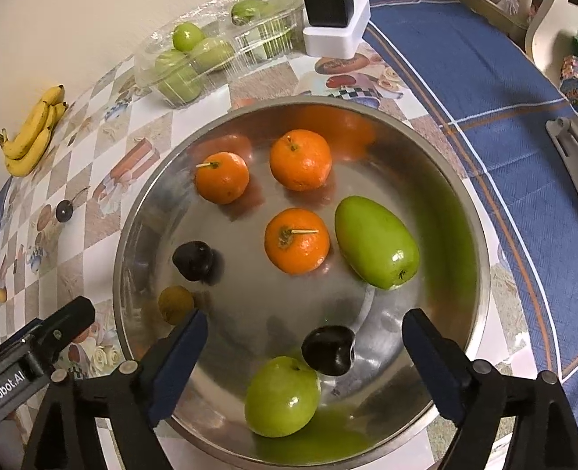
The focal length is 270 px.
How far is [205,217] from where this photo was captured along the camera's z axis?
19.4 centimetres

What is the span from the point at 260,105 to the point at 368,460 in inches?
8.92

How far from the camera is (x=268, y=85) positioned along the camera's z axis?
226 millimetres

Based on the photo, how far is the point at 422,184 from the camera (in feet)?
0.477

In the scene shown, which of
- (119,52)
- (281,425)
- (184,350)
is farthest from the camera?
(119,52)

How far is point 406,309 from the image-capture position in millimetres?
142

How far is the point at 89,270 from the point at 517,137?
414 mm

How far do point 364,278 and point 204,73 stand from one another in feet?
0.768

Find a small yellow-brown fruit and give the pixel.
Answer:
(175, 303)

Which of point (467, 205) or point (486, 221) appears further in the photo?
point (486, 221)

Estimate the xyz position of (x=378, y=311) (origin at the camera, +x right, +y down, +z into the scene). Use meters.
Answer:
(0.052, 0.045, 0.147)

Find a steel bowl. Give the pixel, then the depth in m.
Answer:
(120, 262), 0.165 m

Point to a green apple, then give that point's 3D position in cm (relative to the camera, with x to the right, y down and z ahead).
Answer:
(282,396), at (-0.4, 7.7, 11.2)

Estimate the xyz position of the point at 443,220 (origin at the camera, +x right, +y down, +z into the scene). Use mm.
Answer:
(89, -8, 137)

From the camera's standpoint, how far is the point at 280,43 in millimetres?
222

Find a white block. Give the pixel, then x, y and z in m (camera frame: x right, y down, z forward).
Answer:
(331, 41), at (0.037, -0.181, 0.203)

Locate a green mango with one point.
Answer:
(373, 241)

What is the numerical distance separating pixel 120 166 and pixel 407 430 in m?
0.331

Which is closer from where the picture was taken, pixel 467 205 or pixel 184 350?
pixel 184 350

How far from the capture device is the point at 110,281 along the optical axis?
204 millimetres

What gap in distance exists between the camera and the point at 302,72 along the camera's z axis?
0.222 m

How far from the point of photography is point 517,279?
0.127 metres
